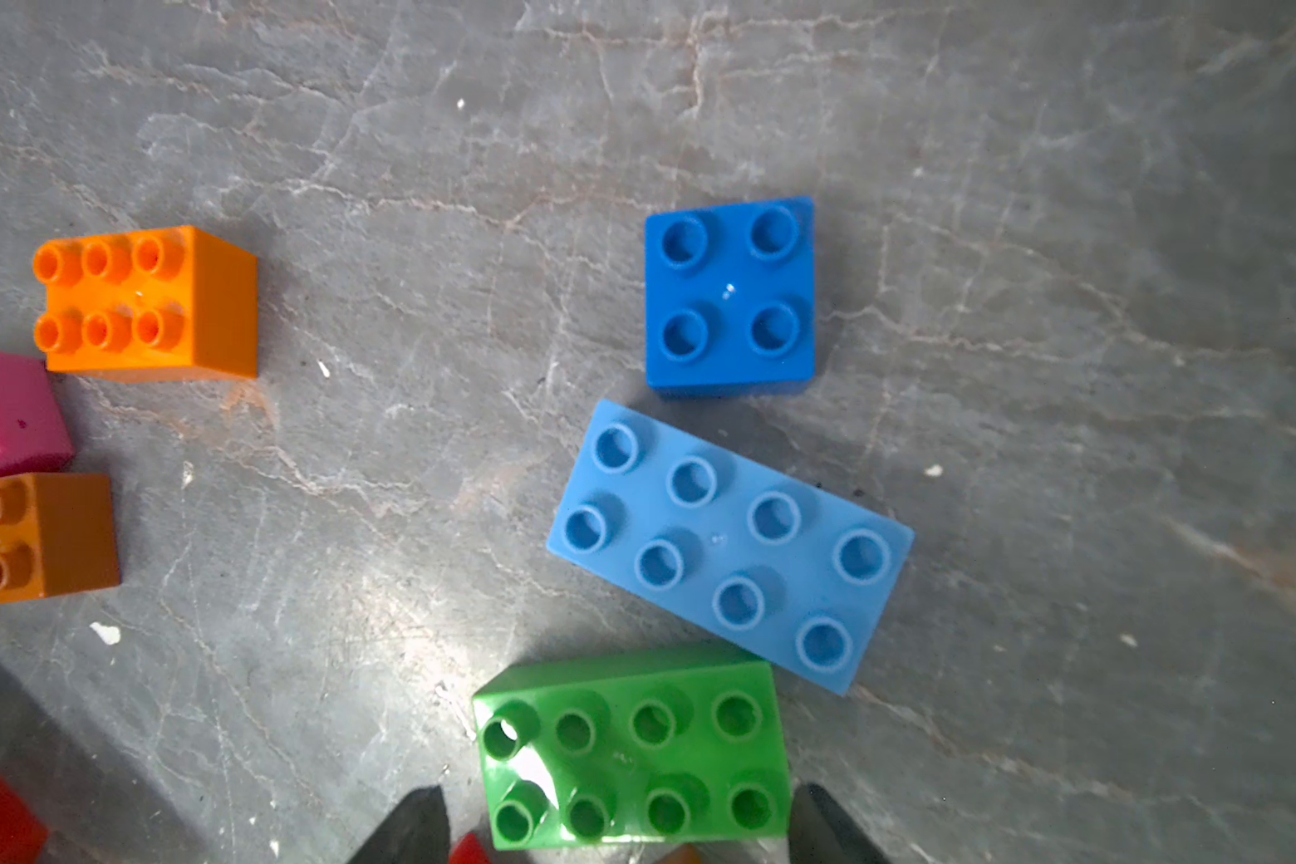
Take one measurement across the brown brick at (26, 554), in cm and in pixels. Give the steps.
Real span: about 3.2 cm
Opposite edges: (18, 475), (32, 600)
Apparent span = sqrt((32 - 18)^2 + (600 - 475)^2) = 126 px
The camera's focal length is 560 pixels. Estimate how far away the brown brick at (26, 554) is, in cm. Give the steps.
Depth = focal length * real span / apparent span = 560 * 3.2 / 126 = 14.2 cm
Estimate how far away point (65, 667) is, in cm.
17.2
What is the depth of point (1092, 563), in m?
0.111
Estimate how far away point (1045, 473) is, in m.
0.112
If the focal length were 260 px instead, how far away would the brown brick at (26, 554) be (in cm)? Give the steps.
Depth = focal length * real span / apparent span = 260 * 3.2 / 126 = 6.6 cm
